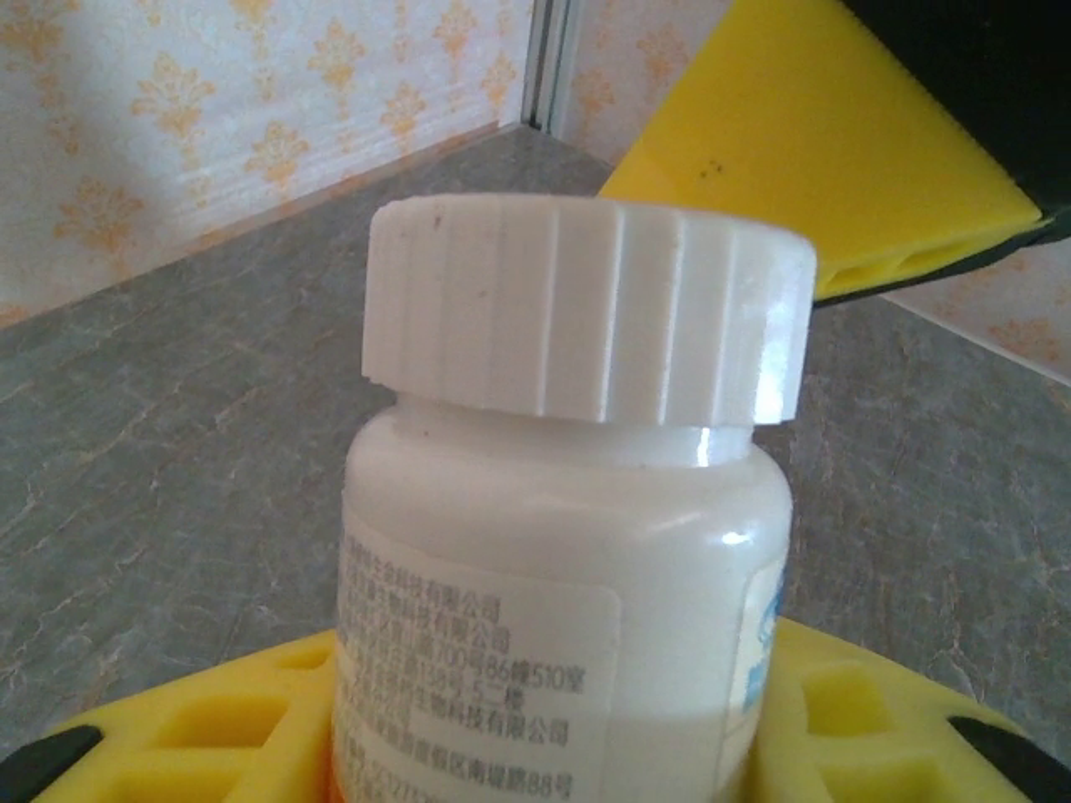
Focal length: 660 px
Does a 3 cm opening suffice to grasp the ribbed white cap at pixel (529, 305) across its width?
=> yes
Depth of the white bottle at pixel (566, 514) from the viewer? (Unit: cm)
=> 6 cm
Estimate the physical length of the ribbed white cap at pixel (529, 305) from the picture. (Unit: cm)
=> 4 cm
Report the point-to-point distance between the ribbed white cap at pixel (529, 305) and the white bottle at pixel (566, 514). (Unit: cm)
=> 2 cm
